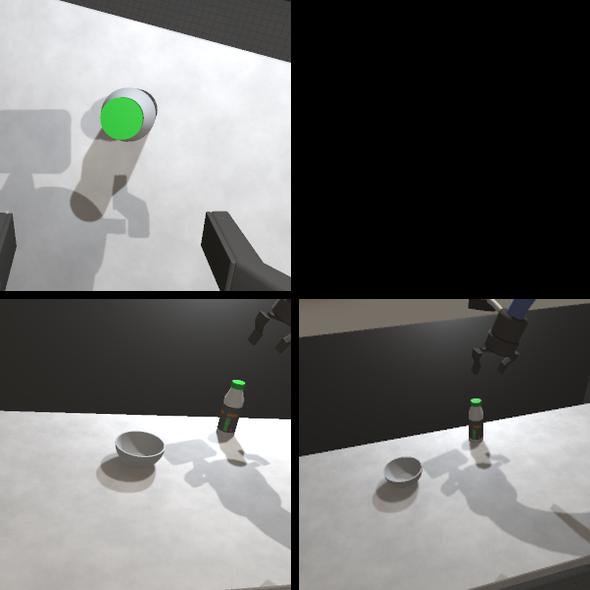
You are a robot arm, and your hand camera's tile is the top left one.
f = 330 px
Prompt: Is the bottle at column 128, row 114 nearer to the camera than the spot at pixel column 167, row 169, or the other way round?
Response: bottle at column 128, row 114

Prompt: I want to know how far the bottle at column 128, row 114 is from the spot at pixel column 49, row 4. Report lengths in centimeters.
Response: 21.0

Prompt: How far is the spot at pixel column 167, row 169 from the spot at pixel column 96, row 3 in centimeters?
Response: 83.8

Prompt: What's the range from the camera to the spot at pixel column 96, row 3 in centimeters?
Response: 102.8

